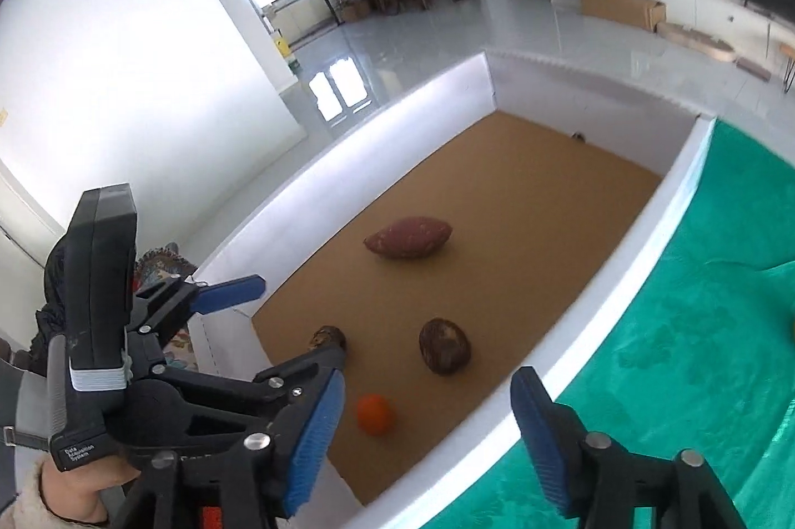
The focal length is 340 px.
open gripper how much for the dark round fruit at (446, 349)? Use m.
0.037m.
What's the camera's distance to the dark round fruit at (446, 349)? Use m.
0.247m.
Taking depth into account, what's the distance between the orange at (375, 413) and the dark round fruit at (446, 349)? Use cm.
7.3cm.
